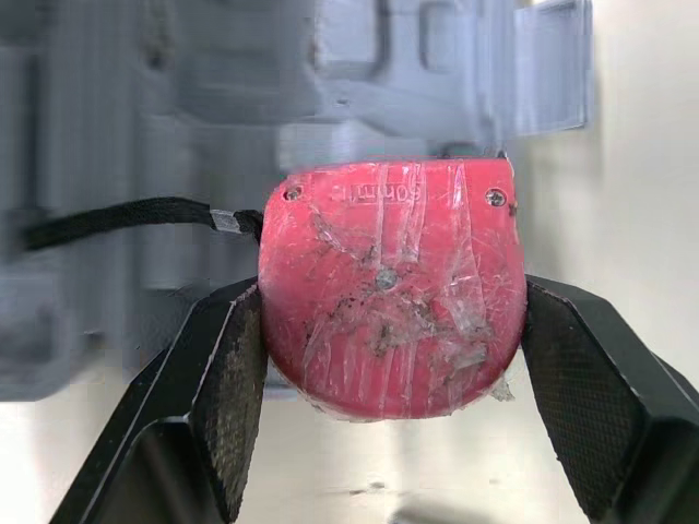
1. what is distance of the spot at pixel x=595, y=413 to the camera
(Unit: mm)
65
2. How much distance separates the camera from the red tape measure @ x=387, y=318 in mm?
85
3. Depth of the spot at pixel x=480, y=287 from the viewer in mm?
87
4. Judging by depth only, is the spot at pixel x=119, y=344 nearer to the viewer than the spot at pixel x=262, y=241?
no
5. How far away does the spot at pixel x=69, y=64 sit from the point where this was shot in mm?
125
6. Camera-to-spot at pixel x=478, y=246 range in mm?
89
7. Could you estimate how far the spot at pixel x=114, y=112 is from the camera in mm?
127
